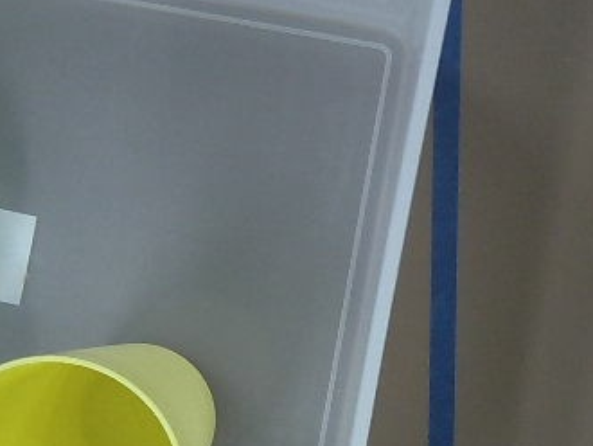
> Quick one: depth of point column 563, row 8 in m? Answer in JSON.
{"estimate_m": 0.306}
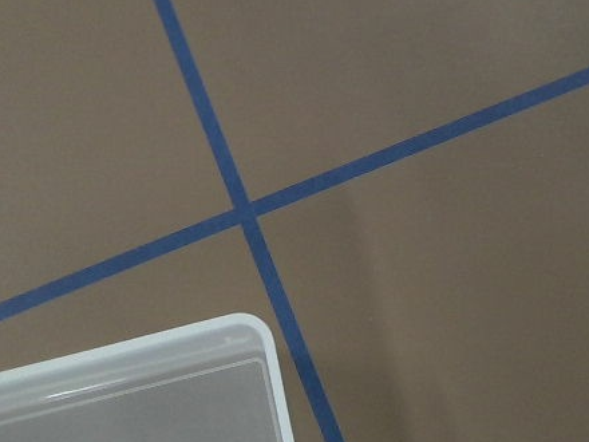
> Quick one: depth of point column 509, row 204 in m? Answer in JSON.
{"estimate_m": 0.364}
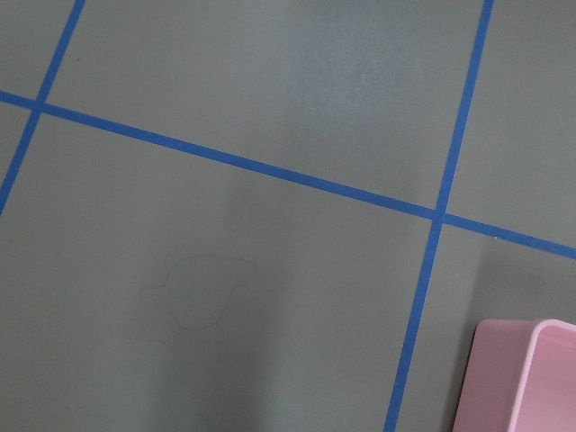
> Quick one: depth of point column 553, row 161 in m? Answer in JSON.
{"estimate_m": 0.401}
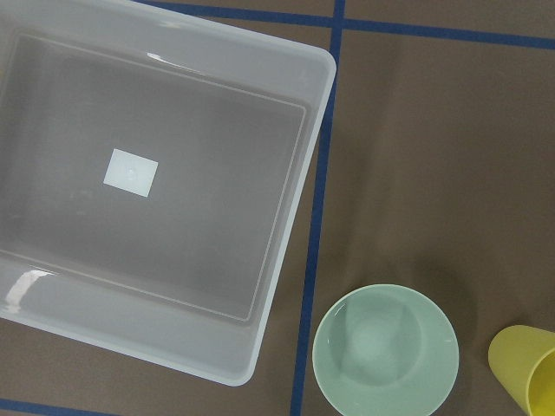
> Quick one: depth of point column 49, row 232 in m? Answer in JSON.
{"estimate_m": 0.387}
